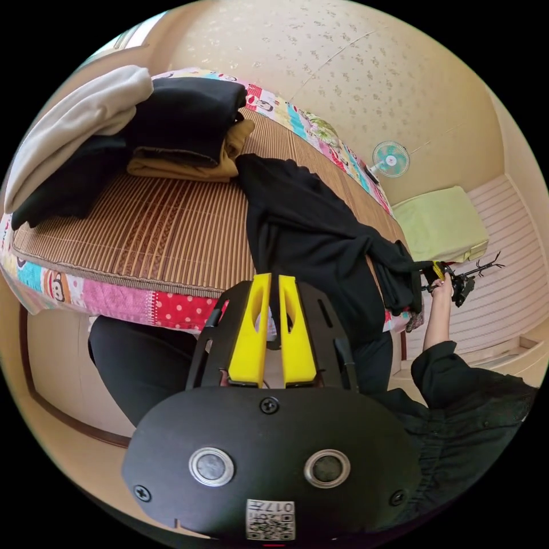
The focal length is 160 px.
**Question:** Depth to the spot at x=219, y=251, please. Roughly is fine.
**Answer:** approximately 11 inches

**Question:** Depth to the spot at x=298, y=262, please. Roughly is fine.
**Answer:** approximately 15 inches

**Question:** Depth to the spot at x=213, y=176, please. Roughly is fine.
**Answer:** approximately 12 inches

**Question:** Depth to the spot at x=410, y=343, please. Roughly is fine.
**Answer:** approximately 86 inches

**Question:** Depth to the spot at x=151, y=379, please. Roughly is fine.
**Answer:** approximately 8 inches

